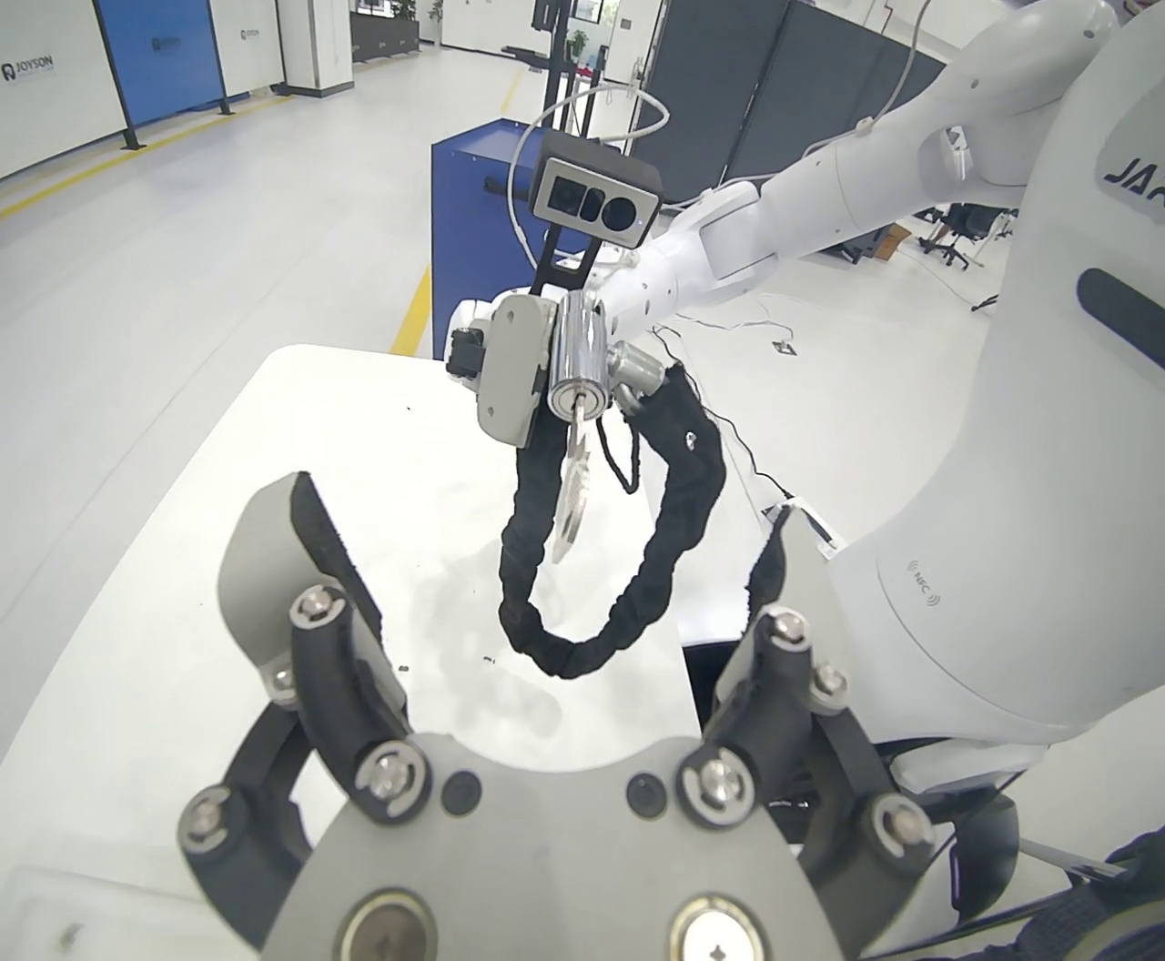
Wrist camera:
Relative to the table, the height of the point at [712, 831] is thirty-seven centimetres.
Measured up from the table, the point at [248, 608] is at thirty-five centimetres.
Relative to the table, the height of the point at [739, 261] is thirty-one centimetres.
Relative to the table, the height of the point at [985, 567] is twenty-four centimetres.
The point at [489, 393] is thirty-two centimetres above the table.
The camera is forty-three centimetres above the table.
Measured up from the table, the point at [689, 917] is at thirty-seven centimetres.
